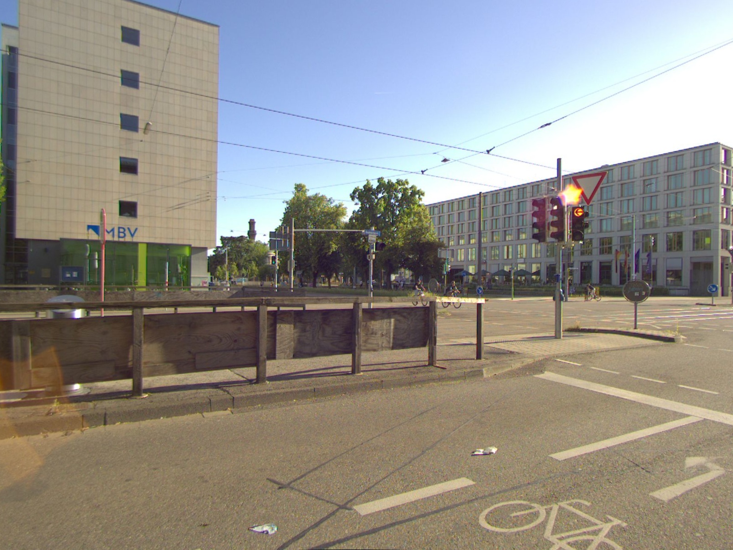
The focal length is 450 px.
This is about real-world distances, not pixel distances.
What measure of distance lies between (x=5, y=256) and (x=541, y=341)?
164 feet

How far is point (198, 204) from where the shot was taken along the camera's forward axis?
38109 mm

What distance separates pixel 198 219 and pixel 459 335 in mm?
32074

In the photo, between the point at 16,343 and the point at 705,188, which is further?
the point at 705,188

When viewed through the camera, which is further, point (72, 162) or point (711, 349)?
point (72, 162)

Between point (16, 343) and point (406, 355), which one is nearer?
point (16, 343)

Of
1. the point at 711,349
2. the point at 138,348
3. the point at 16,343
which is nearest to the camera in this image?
the point at 16,343

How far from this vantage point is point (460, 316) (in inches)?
695

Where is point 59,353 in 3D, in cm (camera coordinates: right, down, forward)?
(-321, 79, 461)

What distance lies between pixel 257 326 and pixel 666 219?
8909cm

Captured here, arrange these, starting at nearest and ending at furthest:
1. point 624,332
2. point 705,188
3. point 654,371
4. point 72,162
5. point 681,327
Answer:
point 654,371 → point 624,332 → point 681,327 → point 72,162 → point 705,188

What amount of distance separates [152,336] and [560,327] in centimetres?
1217

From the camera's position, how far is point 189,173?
3774cm

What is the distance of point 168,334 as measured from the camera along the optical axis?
204 inches

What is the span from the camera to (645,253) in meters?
73.8

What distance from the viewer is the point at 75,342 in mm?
4684

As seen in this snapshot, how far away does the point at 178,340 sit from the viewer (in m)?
5.23

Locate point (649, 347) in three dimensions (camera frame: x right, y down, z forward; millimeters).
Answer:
(6186, 1531, 10027)

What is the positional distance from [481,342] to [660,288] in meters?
73.9

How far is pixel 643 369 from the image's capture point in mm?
7667

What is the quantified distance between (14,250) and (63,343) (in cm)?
4865

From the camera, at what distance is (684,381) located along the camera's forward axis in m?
6.87

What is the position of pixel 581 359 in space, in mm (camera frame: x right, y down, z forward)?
(3991, 1505, 8504)
